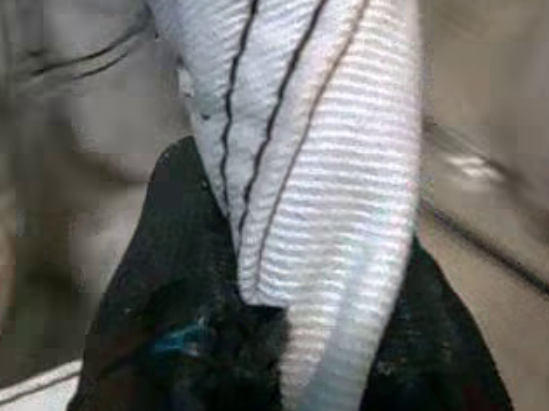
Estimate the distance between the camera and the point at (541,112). Approximately 92.6 cm
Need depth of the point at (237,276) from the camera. Approximately 6.2 cm
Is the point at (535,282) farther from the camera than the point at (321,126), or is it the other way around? The point at (535,282)
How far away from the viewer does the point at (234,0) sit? Approximately 5.9 cm
